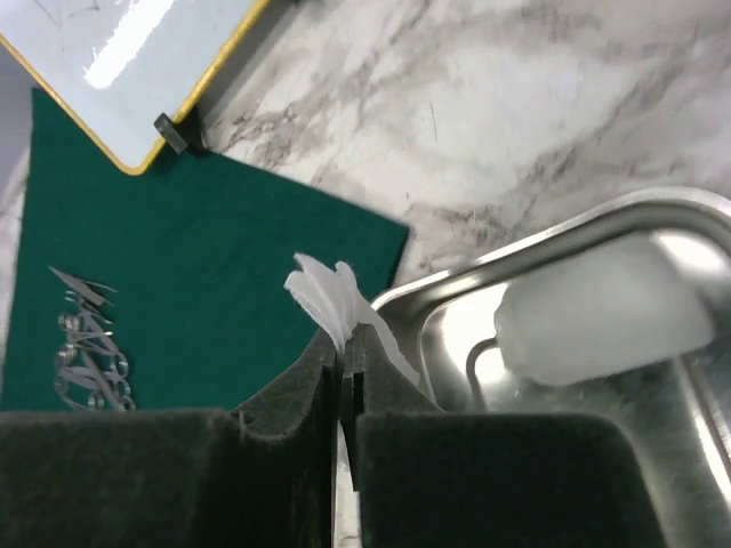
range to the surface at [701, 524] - 17cm.
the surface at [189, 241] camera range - 38cm.
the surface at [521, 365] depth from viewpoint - 20cm.
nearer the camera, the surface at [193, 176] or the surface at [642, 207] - The surface at [642, 207].
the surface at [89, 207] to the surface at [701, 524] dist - 57cm.
